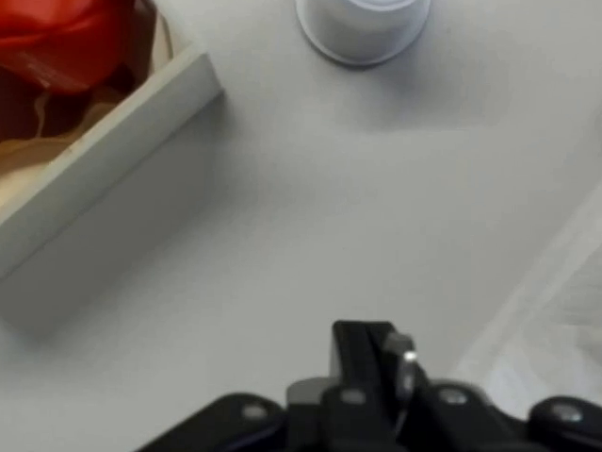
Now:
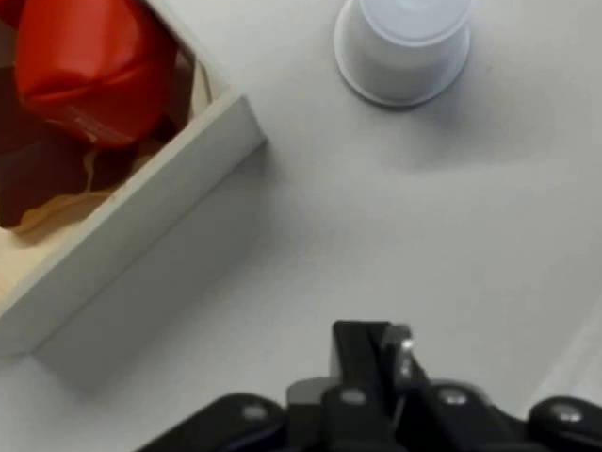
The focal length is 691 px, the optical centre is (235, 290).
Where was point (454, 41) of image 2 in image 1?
[416, 6]
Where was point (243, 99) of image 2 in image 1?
[205, 56]
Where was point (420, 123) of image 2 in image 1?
[378, 82]
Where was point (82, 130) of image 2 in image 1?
[35, 76]
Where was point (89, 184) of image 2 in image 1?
[39, 129]
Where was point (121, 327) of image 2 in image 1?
[72, 276]
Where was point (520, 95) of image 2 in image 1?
[475, 60]
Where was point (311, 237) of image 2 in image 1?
[265, 192]
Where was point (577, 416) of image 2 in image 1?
on the gripper
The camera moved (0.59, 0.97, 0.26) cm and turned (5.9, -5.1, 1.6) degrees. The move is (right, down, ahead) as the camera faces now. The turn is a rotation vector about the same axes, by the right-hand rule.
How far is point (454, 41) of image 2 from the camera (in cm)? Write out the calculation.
Same point in image 1: (416, 6)
Lens distortion: small
With the camera's turn undone = (416, 6) rotated by (-5.9, 5.1, -1.6) degrees = (468, 74)
Shift in y = 74 - 41 = 33 px
Pixels from centre = 74 - 290 = -216 px
Depth = (focal length * move down - pixels from centre * move ahead) / shift = (691 * 0.97 - (-216) * 0.26) / 33 = (670.27 - (-56.16)) / 33 = 726.43 / 33 = 22.0 cm
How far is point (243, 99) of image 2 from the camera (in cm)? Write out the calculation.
Same point in image 1: (205, 56)
Lens distortion: small
With the camera's turn undone = (205, 56) rotated by (-5.9, 5.1, -1.6) degrees = (261, 133)
Shift in y = 133 - 99 = 34 px
Pixels from centre = 133 - 290 = -157 px
Depth = (focal length * move down - pixels from centre * move ahead) / shift = (691 * 0.97 - (-157) * 0.26) / 34 = (670.27 - (-40.82)) / 34 = 711.09 / 34 = 20.9 cm
